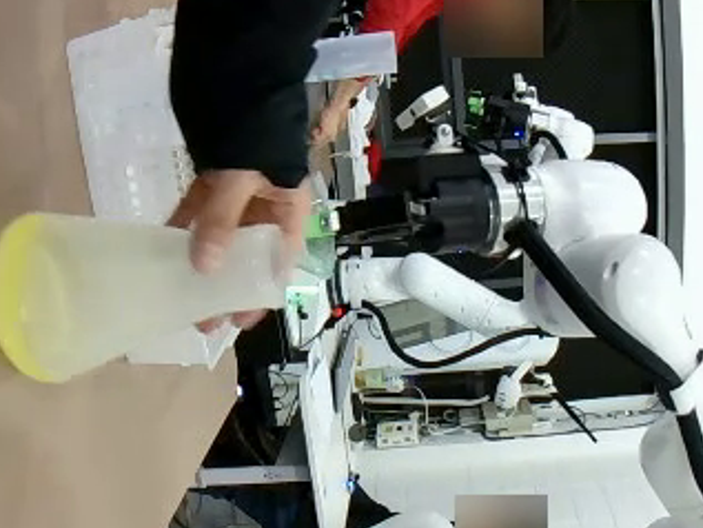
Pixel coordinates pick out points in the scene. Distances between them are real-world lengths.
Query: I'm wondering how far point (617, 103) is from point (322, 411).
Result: 306.9cm.
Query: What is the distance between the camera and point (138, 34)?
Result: 56.8cm.
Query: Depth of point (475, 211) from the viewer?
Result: 70.9cm.
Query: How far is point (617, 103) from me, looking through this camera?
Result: 439.1cm.
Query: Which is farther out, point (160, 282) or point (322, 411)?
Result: Point (322, 411).
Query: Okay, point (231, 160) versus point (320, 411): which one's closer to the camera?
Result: Point (231, 160).
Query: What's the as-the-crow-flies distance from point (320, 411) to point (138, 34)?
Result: 162.7cm.
